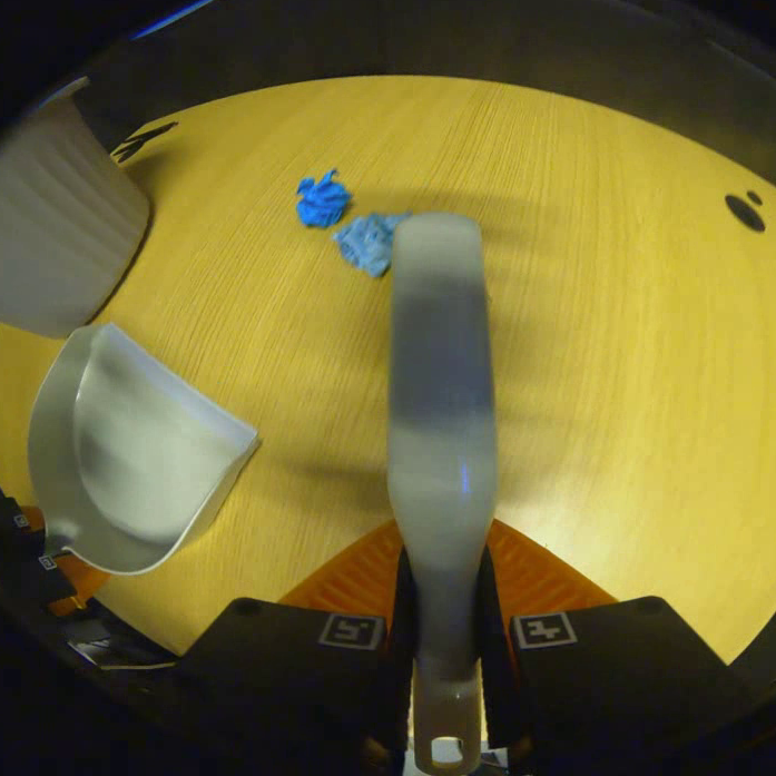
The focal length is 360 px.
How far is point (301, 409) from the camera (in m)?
0.184
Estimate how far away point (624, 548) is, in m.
0.164
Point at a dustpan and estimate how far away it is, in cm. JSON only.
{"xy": [136, 453], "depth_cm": 17.8}
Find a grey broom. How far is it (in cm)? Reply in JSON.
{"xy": [440, 364], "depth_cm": 10.5}
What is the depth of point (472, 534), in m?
0.097
